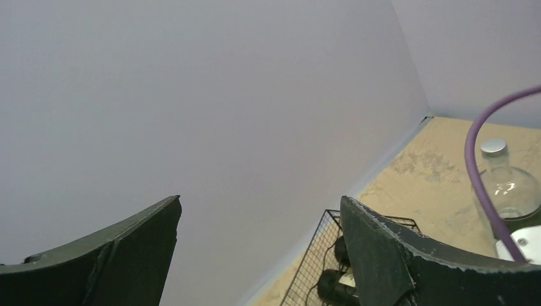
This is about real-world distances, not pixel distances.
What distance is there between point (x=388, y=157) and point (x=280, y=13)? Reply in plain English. That's roughly 54.0 cm.
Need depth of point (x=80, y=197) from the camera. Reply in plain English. 54.6 cm from the camera.
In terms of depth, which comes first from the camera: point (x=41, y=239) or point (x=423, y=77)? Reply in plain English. It looks like point (x=41, y=239) is nearer.
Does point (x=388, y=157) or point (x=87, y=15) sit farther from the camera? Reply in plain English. The more distant is point (x=388, y=157).
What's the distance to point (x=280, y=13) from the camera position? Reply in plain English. 63.3 cm from the camera.
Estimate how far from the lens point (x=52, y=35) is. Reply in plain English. 46.8 cm, roughly.
